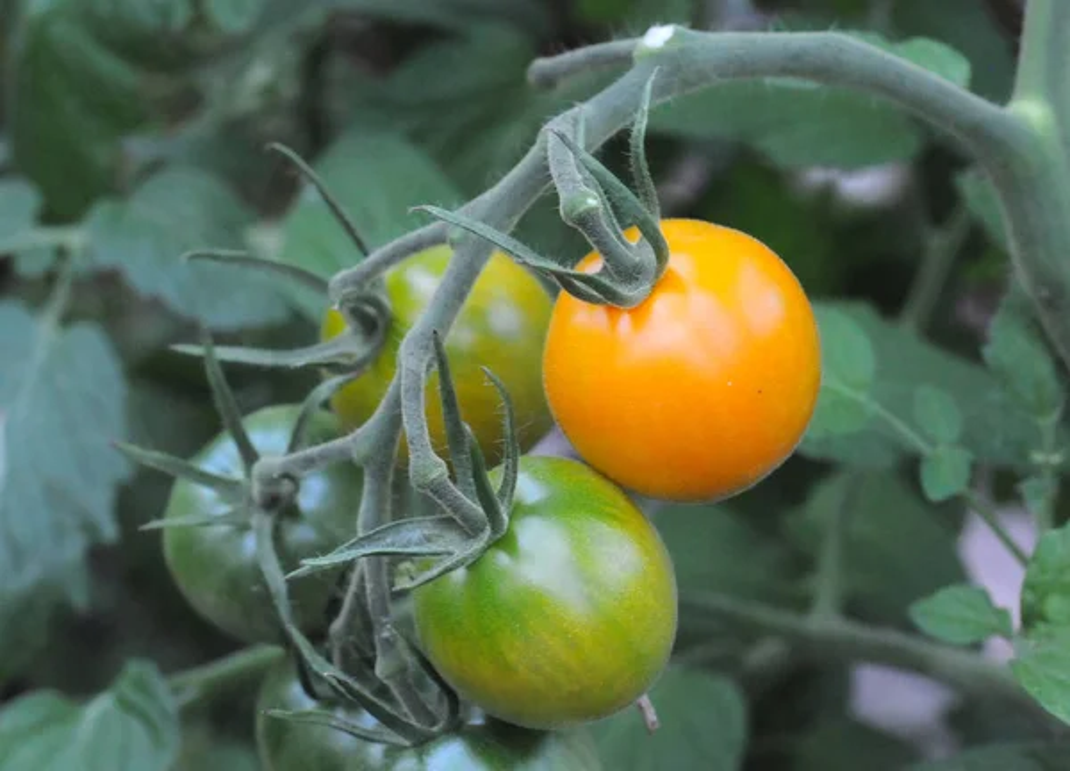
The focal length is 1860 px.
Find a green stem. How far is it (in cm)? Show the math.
Position in the image: (867, 645)
Edges: (682, 598), (1038, 709)
Size in the image = sqrt((1038 - 682)^2 + (709 - 598)^2) = 373 px
Physical size: about 6.8 cm
Depth = focal length * physical size / size in the image = 1860 * 6.8 / 373 = 33.9 cm
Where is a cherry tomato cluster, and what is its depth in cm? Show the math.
Position in the image: (566, 514)
Edges: (261, 723), (796, 284)
Size in the image = sqrt((796 - 261)^2 + (723 - 284)^2) = 692 px
Physical size: about 8.3 cm
Depth = focal length * physical size / size in the image = 1860 * 8.3 / 692 = 22.3 cm
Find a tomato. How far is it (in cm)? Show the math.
Position in the image: (691, 370)
Edges: (576, 448), (801, 288)
Size in the image = sqrt((801 - 576)^2 + (448 - 288)^2) = 276 px
Physical size: about 3.3 cm
Depth = focal length * physical size / size in the image = 1860 * 3.3 / 276 = 22.2 cm
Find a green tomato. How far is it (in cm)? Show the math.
Position in the image: (555, 604)
Edges: (480, 707), (630, 500)
Size in the image = sqrt((630 - 480)^2 + (707 - 500)^2) = 256 px
Physical size: about 3.1 cm
Depth = focal length * physical size / size in the image = 1860 * 3.1 / 256 = 22.5 cm
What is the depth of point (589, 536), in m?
0.223
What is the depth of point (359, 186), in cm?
38.8
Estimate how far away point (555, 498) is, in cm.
22.6
